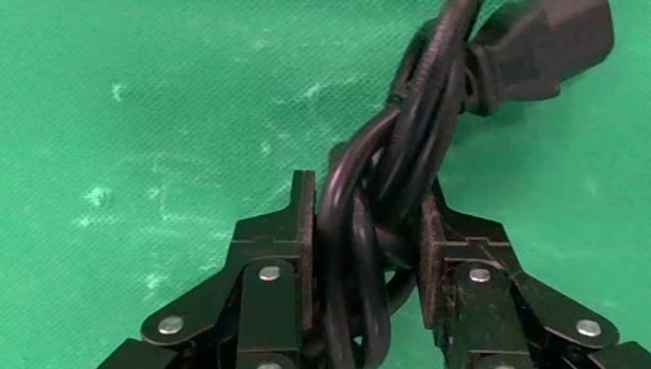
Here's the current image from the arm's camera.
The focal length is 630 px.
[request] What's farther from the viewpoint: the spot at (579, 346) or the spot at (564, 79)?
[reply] the spot at (564, 79)
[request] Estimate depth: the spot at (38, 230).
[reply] about 18.6 cm
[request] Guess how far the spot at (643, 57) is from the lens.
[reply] about 17.4 cm
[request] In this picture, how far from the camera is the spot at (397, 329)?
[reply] about 19.3 cm
